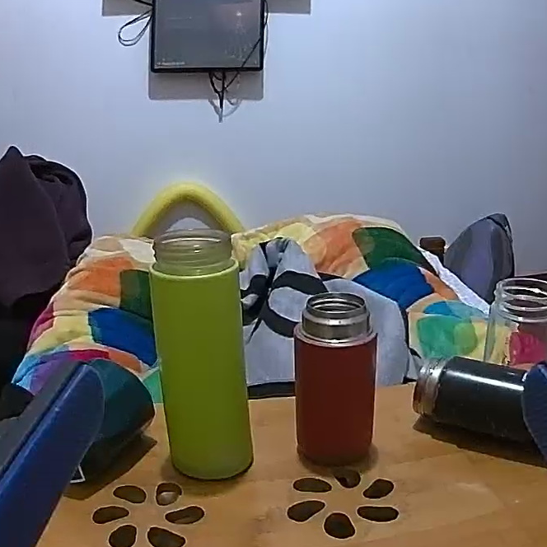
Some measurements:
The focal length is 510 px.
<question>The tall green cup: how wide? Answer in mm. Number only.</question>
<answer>58</answer>
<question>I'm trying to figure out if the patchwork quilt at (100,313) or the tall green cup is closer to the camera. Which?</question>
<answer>tall green cup</answer>
